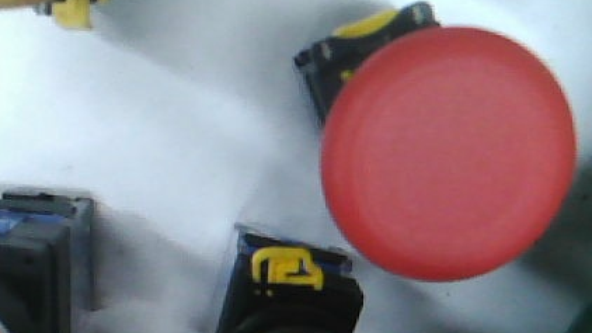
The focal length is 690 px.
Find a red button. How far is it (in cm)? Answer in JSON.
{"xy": [451, 151], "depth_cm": 10.1}
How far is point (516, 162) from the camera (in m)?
0.102
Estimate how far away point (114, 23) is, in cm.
16.3
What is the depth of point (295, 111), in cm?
17.3
